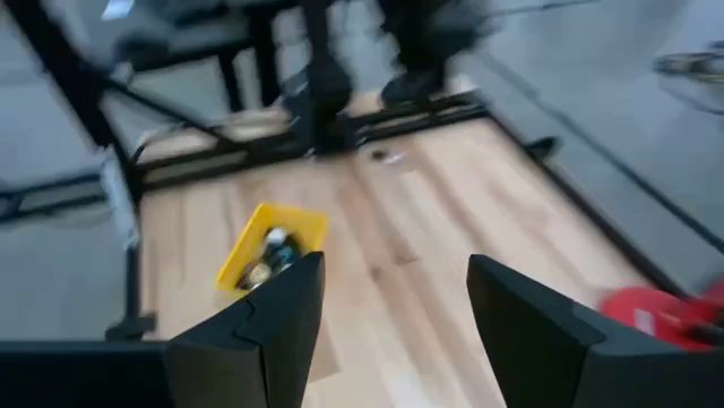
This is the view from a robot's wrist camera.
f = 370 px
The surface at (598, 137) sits 237.8 cm from the camera.
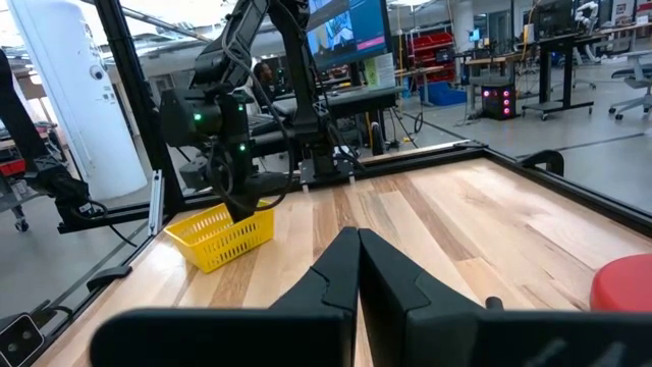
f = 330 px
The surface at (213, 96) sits 45.9 cm from the camera.
